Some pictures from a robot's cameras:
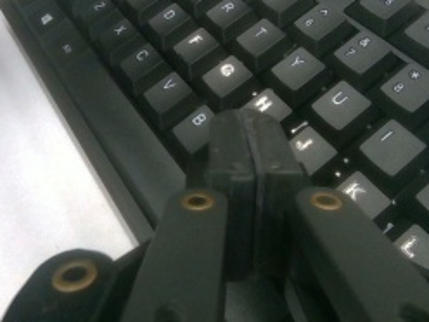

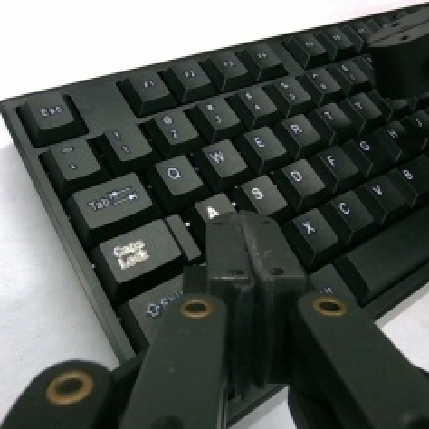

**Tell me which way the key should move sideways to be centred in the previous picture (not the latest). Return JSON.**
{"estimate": "left"}

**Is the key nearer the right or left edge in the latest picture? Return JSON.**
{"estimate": "left"}

